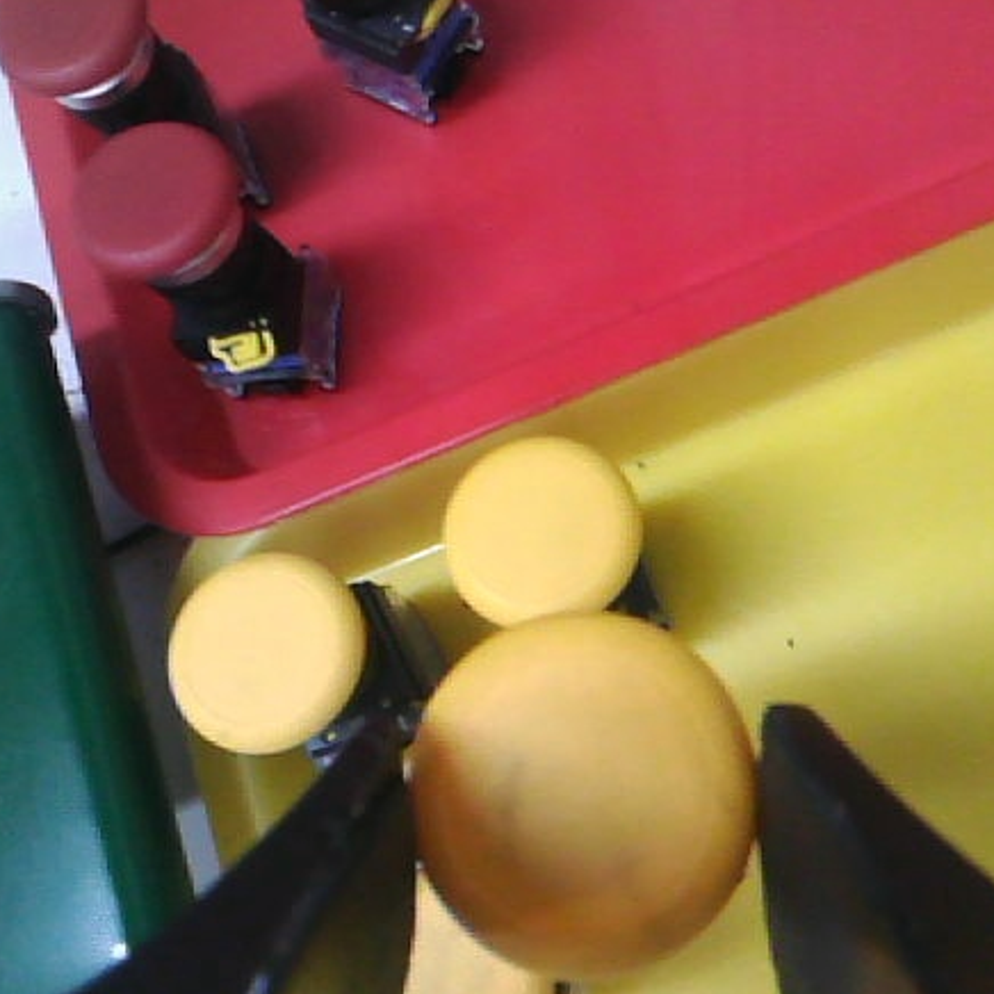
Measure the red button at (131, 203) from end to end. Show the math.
True size ≈ 3.6 cm
Edges: (73, 207), (237, 197)
Size in pixels = √((237 - 73)² + (207 - 197)²) = 164 px
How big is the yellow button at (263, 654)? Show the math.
True size ≈ 3.8 cm
Edges: (192, 726), (336, 582)
Size in pixels = √((336 - 192)² + (726 - 582)²) = 204 px
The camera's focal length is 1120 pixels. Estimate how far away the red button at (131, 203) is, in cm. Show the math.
Depth = focal length × true size / size in pixels = 1120 × 3.6 / 164 = 24.6 cm
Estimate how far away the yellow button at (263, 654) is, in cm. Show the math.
Depth = focal length × true size / size in pixels = 1120 × 3.8 / 204 = 20.9 cm
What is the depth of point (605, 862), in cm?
10.5
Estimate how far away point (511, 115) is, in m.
0.322
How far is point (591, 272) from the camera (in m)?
0.303
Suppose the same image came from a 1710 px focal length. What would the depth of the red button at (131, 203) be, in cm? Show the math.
Depth = focal length × true size / size in pixels = 1710 × 3.6 / 164 = 37.5 cm
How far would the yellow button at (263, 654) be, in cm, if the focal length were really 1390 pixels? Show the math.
Depth = focal length × true size / size in pixels = 1390 × 3.8 / 204 = 25.9 cm
